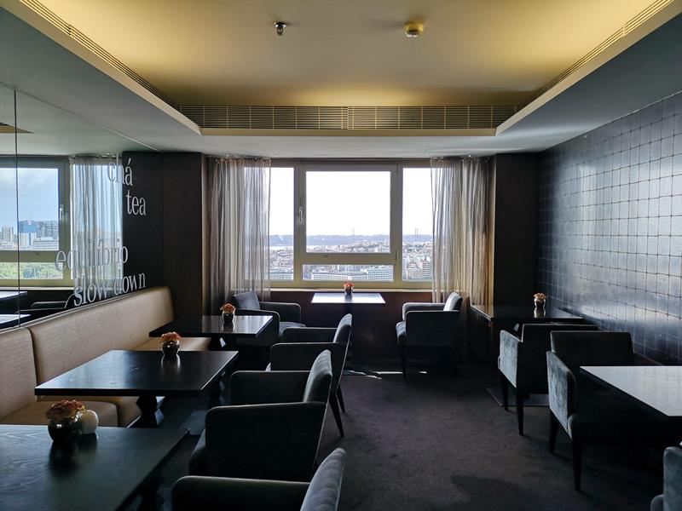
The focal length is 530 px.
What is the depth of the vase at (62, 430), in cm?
177.5
